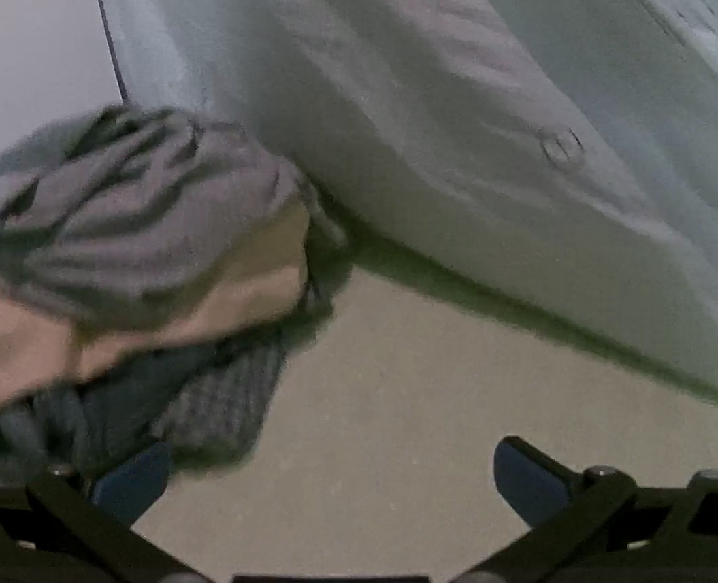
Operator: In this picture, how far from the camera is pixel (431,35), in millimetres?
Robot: Close to 311 mm.
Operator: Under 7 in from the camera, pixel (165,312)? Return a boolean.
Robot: False
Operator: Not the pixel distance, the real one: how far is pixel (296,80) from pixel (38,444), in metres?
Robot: Around 0.347 m.
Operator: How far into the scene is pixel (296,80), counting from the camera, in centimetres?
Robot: That's 40.8 cm.
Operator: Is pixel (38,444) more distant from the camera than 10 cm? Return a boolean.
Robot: True
